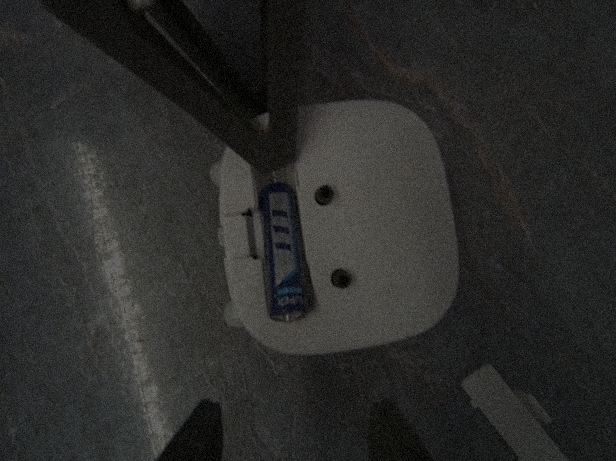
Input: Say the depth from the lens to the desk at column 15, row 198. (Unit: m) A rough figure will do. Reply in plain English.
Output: The camera's distance to the desk at column 15, row 198 comes out to 0.16 m.
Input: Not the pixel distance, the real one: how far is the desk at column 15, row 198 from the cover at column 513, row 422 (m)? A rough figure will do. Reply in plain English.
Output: The direct distance between the desk at column 15, row 198 and the cover at column 513, row 422 works out to 0.26 m.
